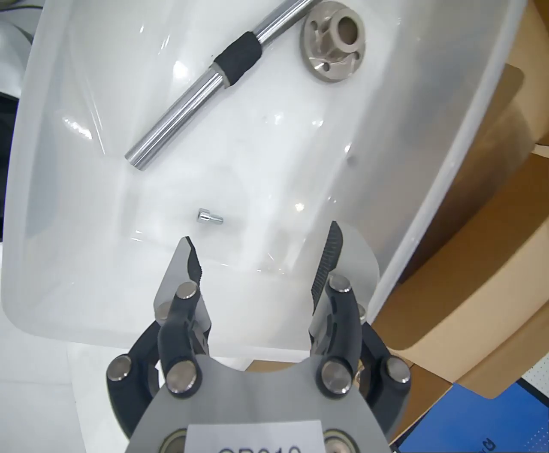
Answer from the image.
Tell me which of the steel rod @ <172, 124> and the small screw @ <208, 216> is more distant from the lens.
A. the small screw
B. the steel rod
A.
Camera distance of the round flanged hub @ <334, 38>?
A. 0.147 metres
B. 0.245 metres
A.
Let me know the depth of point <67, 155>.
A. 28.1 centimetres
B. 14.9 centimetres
B.
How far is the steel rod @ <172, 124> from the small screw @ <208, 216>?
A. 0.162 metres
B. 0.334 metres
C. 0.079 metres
C.
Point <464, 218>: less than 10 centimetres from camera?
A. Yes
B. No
B.
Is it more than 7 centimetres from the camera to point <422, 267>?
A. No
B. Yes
B.
